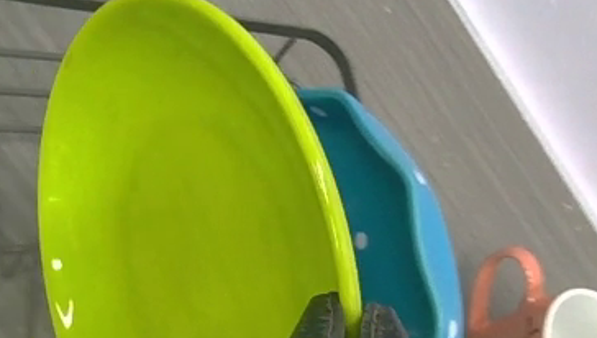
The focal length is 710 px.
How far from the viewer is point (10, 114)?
15.47 inches

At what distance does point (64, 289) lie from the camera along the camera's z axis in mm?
232

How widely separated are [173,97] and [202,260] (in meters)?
0.044

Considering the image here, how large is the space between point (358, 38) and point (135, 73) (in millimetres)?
355

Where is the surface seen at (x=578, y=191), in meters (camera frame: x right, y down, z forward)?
(0.247, 0.019, 0.605)

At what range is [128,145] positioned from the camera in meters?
0.212

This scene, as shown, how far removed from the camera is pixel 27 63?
40.8 cm

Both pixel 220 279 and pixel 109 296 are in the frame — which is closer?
pixel 220 279

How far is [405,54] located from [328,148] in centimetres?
29.3

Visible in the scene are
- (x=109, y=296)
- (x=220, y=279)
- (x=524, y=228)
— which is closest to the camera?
(x=220, y=279)

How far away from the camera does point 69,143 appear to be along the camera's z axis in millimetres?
224

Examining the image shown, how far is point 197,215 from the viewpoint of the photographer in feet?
0.645

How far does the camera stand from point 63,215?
0.232 metres

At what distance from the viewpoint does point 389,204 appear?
25.6cm

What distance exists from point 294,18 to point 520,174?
225mm

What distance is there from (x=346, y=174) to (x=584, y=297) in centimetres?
22.3

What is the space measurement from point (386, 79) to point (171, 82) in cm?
36.0

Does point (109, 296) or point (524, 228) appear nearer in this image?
point (109, 296)

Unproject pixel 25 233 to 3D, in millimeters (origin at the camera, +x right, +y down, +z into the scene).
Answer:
(-138, 34, 373)

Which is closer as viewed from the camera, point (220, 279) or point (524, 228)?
point (220, 279)

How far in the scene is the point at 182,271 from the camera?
20.4 cm

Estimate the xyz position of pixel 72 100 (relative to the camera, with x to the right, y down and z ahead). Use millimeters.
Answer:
(-66, -19, 218)

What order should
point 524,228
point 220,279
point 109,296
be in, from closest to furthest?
point 220,279 < point 109,296 < point 524,228
